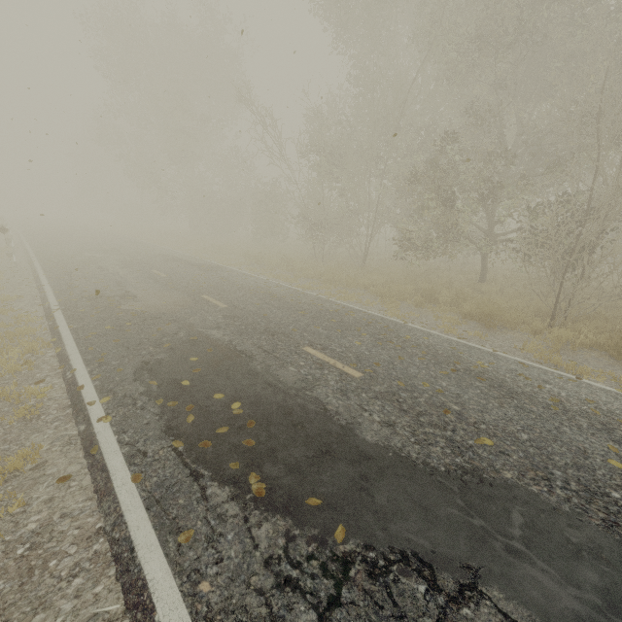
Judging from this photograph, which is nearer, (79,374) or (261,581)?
(261,581)

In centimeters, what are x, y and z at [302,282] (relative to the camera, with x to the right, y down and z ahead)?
(-37, -130, 1405)

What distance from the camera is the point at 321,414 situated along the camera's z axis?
14.4 feet

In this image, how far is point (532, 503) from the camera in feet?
10.3

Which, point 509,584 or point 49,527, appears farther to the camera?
point 49,527

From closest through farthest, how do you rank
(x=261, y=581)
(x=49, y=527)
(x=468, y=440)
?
(x=261, y=581) < (x=49, y=527) < (x=468, y=440)

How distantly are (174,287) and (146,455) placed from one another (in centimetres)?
815

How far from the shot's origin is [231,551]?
2.64 metres

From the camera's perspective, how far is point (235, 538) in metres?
2.74

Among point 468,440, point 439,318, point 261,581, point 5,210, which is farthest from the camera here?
point 5,210

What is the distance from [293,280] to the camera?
1403 cm

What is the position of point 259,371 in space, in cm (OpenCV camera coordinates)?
(-91, 107, 546)

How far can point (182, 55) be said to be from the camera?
25734 millimetres

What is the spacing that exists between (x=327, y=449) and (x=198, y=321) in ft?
17.0

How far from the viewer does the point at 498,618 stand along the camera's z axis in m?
2.24

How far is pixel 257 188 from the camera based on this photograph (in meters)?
24.0

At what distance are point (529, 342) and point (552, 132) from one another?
953cm

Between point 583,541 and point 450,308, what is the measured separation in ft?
27.9

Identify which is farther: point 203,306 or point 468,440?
point 203,306

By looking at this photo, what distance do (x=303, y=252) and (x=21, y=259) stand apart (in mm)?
15968

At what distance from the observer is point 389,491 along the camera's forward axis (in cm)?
322

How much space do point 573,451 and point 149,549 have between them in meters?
4.86

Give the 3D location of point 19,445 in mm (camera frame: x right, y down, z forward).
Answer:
(-3665, 1695, 3916)
